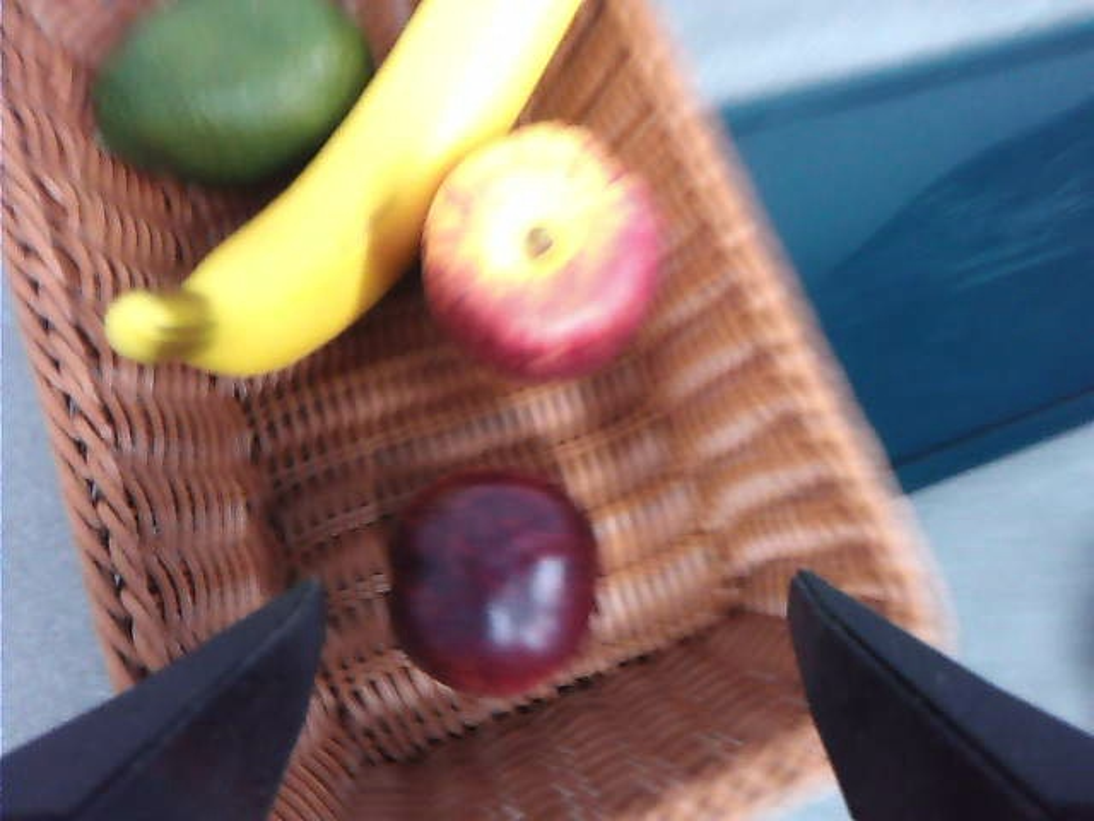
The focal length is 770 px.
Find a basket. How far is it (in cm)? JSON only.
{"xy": [720, 462], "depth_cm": 25.1}
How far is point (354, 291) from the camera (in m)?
0.233
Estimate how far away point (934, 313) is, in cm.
30.7
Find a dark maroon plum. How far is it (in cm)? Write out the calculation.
Position in the image: (491, 548)
Edge pixels: (494, 472), (494, 695)
Size in the image = 695 − 472 = 223 px
True size ≈ 5.6 cm
Depth = focal length × true size ÷ size in the image = 770 × 5.6 ÷ 223 = 19.3 cm
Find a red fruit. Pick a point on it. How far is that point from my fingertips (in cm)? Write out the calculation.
Where the fingertips would meet: at (565, 598), depth ≈ 12.3 cm
Red fruit: at (541, 226), depth ≈ 21.5 cm
Forward = object depth − fingertip depth = 21.5 − 12.3 = 9.2 cm
Right of the fingertips ≈ -0.6 cm
Down from the fingertips ≈ -8.1 cm
Total distance = √(forward² + right² + down²) = √(9.2² + (-0.6)² + (-8.1)²) = 12.3 cm
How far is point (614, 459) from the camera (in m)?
0.269
